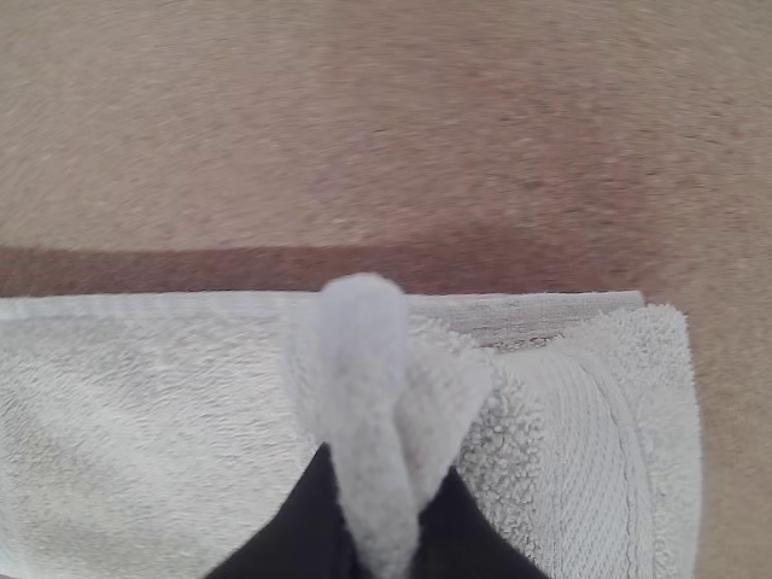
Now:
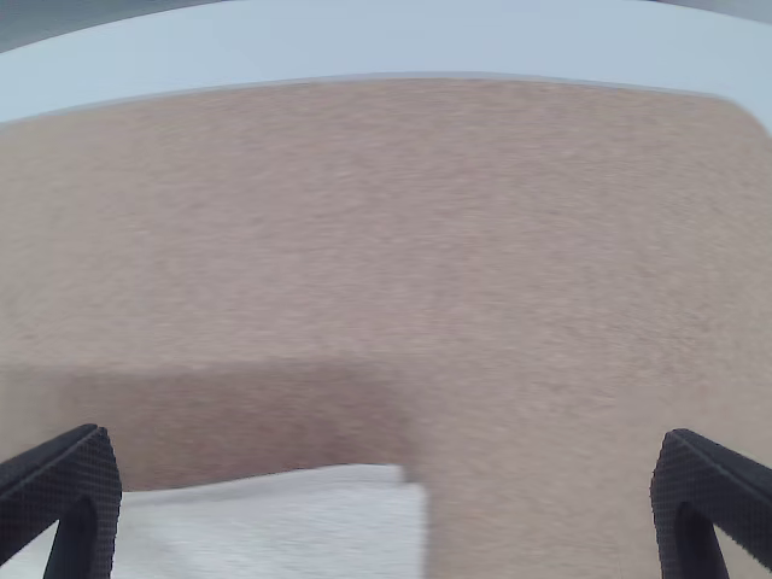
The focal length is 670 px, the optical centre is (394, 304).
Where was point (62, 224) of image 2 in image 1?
out of view
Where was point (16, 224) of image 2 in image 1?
out of view
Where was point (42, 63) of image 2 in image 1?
out of view
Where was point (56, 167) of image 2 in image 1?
out of view
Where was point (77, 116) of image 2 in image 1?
out of view
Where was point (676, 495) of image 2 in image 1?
on the gripper
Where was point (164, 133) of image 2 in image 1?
out of view
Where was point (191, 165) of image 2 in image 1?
out of view
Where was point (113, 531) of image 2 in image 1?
on the gripper
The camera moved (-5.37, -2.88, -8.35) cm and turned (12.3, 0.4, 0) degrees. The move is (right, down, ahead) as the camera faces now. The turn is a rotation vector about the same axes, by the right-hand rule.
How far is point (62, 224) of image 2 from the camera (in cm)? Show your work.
Same point in image 1: out of view, so can't triangulate
Depth by eye: about 27.5 cm
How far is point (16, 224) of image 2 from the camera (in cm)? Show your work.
Same point in image 1: out of view, so can't triangulate
Depth by eye: about 27.6 cm
